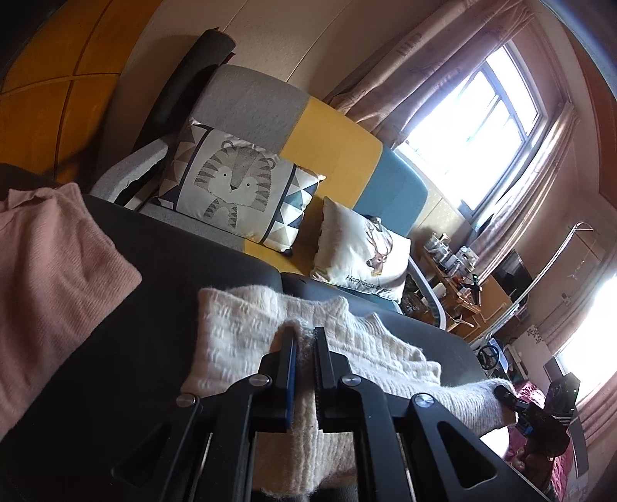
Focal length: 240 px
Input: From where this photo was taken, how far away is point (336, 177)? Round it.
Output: 35 in
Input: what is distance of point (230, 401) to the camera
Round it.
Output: 3 in
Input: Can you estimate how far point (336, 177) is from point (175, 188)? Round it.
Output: 23 in
